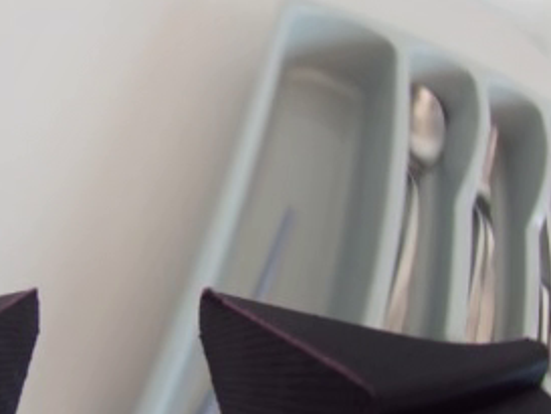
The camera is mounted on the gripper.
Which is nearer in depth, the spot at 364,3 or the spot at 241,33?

The spot at 241,33.

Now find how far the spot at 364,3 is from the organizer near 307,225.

Roughly 24.2 centimeters.

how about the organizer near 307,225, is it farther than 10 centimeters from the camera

Yes.

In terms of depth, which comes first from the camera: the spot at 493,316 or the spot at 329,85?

The spot at 493,316.

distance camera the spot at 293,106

Roughly 31.5 centimeters.

